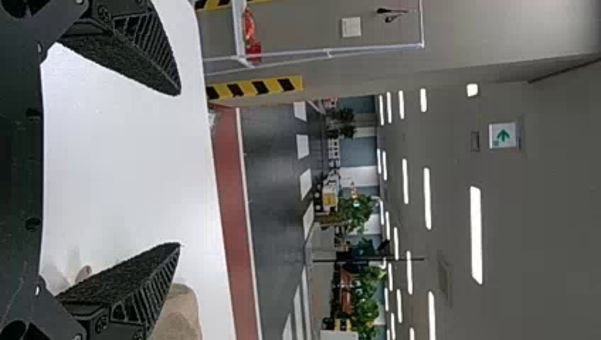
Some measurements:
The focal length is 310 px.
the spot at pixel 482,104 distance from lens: 143.8 inches.
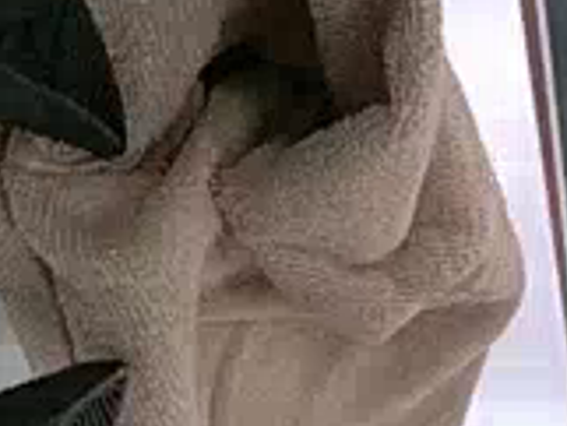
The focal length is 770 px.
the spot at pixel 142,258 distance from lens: 8.1 inches.
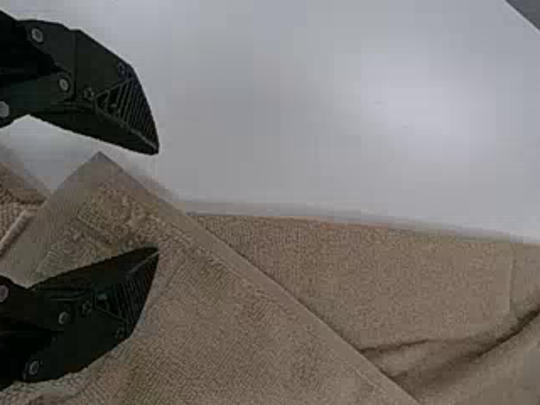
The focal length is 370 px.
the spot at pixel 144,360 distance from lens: 8.0 inches.
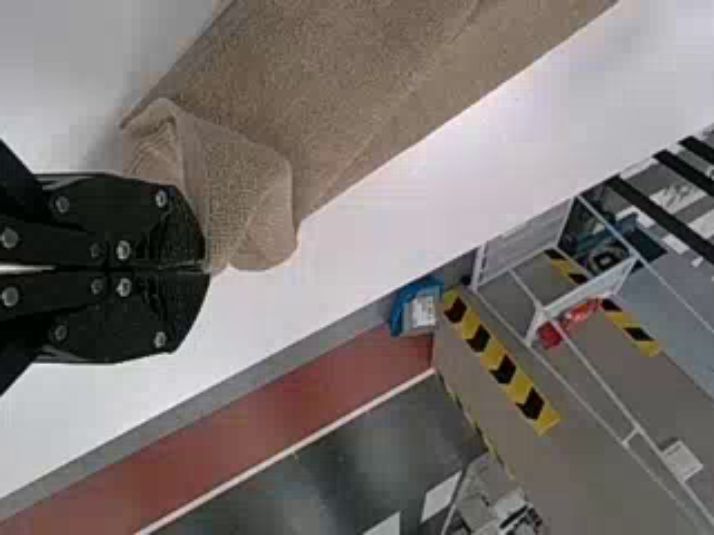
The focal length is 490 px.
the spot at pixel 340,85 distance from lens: 13.2 inches.
